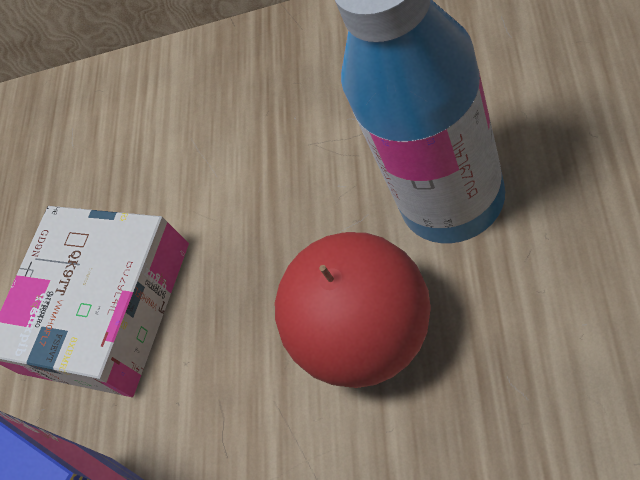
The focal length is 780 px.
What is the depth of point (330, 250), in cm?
30.7
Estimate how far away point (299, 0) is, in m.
0.462
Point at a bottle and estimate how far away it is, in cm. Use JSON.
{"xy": [423, 115], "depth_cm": 27.5}
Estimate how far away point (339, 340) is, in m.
0.294
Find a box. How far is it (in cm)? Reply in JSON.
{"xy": [90, 298], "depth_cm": 36.8}
